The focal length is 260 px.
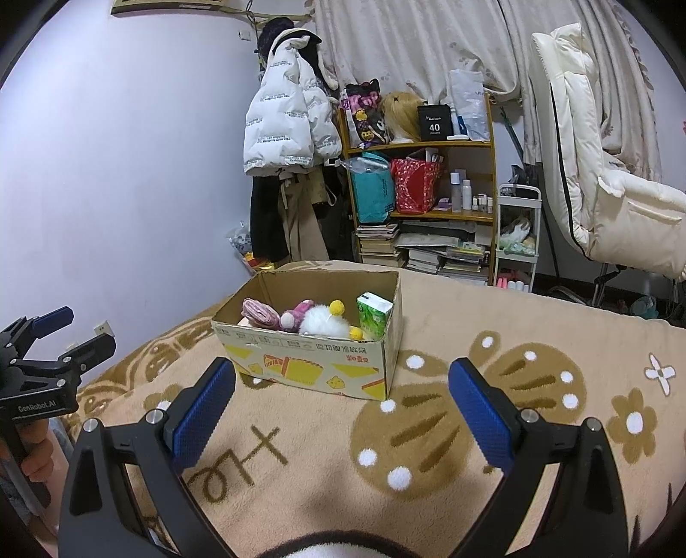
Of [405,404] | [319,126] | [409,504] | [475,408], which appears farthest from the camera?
[319,126]

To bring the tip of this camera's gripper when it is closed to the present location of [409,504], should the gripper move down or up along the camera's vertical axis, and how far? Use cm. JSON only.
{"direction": "down", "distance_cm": 18.0}

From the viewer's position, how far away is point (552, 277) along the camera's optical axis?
109.2 centimetres

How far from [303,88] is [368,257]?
2.966 feet

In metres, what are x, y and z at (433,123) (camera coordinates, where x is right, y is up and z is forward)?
(0.384, 0.678, 0.921)

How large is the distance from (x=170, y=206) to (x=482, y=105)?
58.28 inches

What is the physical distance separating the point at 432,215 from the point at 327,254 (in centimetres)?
56.6

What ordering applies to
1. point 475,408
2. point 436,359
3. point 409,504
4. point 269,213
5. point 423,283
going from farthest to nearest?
point 269,213 → point 423,283 → point 436,359 → point 409,504 → point 475,408

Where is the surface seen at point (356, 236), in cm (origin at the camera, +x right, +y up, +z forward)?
(7.2, 24.4, 132.1)

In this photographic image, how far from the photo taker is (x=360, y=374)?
0.296 m

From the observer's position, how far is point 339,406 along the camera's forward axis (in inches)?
12.58

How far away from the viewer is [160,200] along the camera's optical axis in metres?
1.016

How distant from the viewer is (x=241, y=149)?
50.89 inches

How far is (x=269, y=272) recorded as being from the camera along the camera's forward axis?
1.446 feet

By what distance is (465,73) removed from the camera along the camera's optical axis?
740 millimetres

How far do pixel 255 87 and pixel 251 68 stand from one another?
15.7 cm

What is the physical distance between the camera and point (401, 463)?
23.4cm

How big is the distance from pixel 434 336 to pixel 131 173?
1.361 m

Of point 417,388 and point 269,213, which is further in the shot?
point 269,213

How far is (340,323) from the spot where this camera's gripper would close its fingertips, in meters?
0.157

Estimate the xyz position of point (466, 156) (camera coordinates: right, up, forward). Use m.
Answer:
(0.606, 0.630, 1.086)

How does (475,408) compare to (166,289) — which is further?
(166,289)

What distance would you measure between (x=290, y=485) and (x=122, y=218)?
1274 mm

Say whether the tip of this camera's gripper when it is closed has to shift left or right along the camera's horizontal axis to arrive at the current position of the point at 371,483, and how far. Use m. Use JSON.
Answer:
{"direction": "right", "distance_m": 0.030}

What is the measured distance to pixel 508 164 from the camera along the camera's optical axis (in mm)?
1010

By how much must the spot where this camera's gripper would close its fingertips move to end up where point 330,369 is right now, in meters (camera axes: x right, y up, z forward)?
(-0.015, -0.065, 0.177)

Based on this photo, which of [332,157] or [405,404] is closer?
[405,404]
